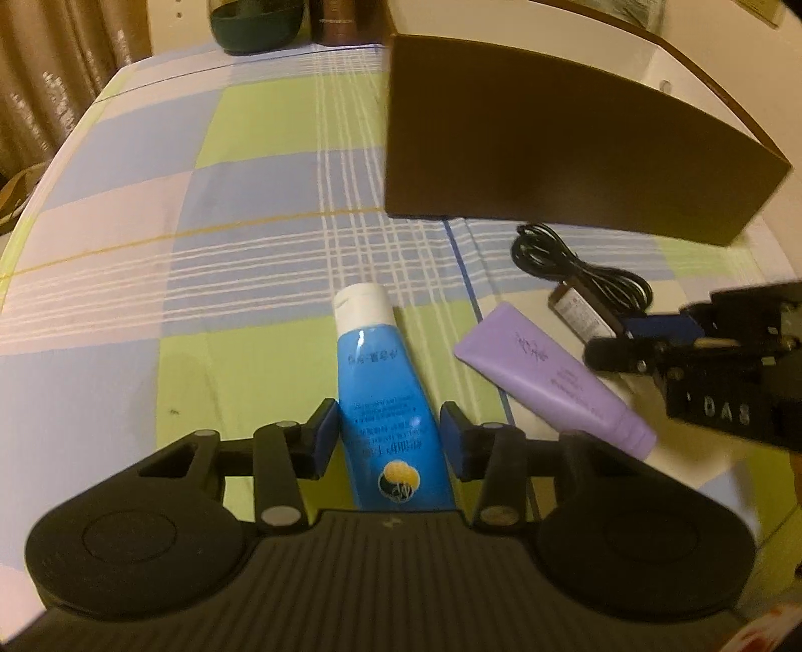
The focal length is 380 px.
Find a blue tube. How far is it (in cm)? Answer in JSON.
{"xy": [394, 454], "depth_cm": 13.7}
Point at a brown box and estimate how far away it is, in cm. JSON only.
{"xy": [525, 109], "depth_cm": 16.1}
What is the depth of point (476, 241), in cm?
22.8
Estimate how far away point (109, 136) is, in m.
0.278
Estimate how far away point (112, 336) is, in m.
0.179
